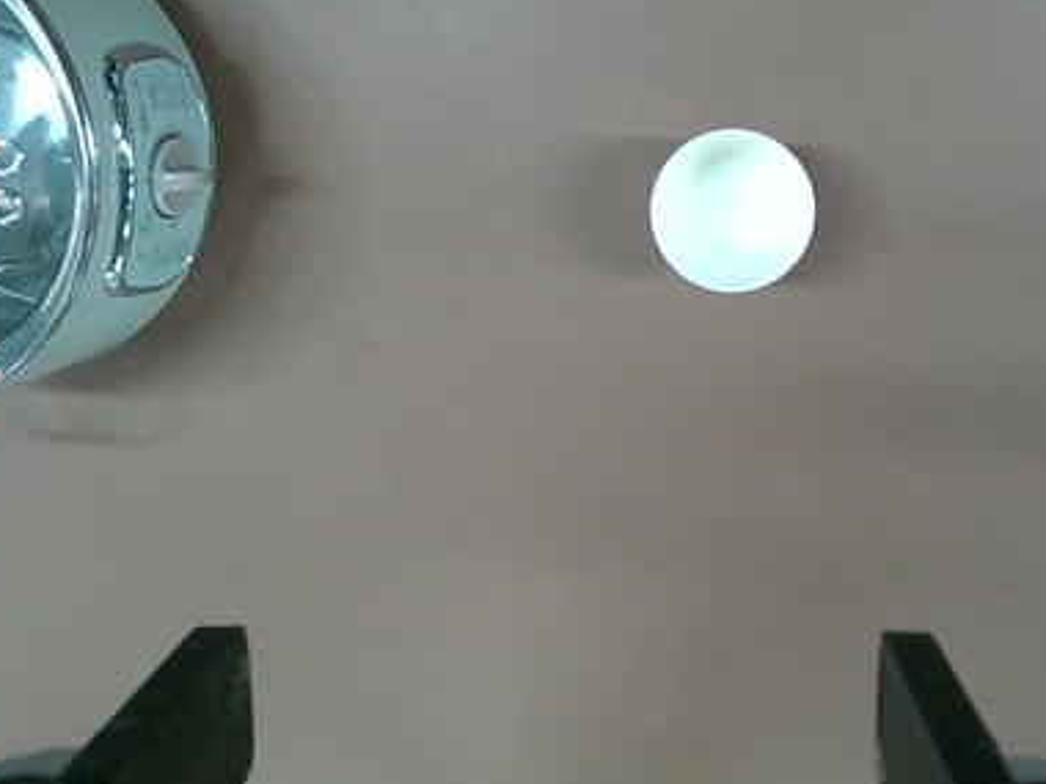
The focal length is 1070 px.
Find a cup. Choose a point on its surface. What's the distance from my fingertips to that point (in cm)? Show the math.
Where the fingertips would meet: at (563, 690), depth ≈ 16.4 cm
Cup: at (736, 207), depth ≈ 51.7 cm
Ahead = object depth − fingertip depth = 51.7 − 16.4 = 35.3 cm
Right of the fingertips ≈ 6.1 cm
Down from the fingertips ≈ -10.1 cm
Total distance = √(ahead² + right² + down²) = √(35.3² + 6.1² + (-10.1)²) = 37.2 cm
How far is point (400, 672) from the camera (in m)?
0.651
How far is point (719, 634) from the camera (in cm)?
63.2
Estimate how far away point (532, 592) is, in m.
0.636
